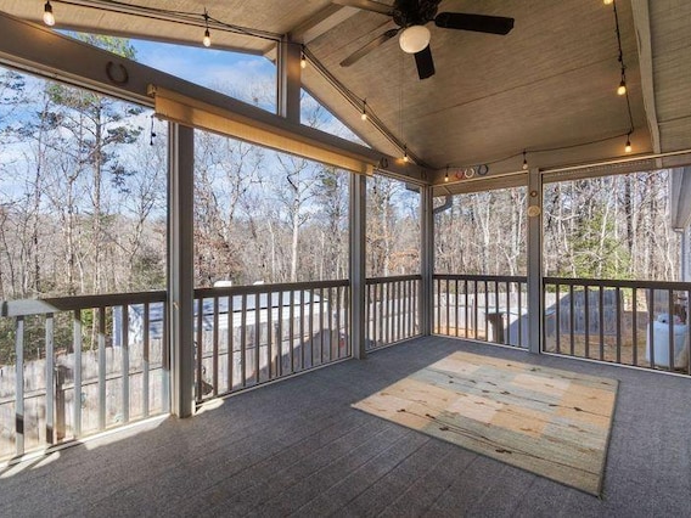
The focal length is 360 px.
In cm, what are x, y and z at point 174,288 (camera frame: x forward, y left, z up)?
(263, 128, -22)

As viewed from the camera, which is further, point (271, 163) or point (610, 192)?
point (610, 192)

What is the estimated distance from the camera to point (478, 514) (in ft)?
5.68

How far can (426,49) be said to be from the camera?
259 cm

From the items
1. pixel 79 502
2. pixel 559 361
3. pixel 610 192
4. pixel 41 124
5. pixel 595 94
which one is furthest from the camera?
pixel 610 192

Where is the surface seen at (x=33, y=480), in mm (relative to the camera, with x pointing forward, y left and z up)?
(1856, 1672, -1189)

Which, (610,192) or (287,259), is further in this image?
(610,192)

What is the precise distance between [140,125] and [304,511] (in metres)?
2.88

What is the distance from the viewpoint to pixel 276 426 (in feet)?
8.34

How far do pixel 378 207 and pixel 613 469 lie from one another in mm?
4778

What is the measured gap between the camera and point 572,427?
2.61m

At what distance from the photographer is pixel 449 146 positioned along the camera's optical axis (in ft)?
15.6

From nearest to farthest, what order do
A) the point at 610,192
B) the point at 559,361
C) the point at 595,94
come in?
the point at 595,94
the point at 559,361
the point at 610,192

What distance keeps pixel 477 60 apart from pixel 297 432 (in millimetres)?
3444

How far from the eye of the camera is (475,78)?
351cm

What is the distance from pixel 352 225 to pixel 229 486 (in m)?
2.89

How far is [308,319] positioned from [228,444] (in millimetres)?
2013

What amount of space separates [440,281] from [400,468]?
3851 mm

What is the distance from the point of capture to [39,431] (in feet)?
7.71

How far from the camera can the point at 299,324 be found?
388 cm

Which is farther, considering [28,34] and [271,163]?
[271,163]

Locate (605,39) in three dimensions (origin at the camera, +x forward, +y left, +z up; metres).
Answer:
(2.96, -2.05, 1.74)

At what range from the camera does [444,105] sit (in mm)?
3947
